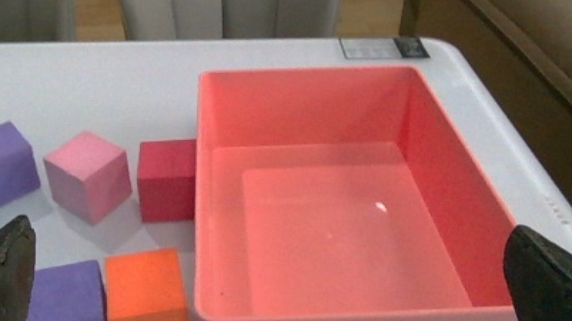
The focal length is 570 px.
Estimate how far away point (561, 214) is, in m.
0.592
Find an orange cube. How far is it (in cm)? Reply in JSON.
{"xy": [144, 286], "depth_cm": 44.2}
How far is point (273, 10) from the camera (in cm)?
112.0
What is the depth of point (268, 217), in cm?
58.8
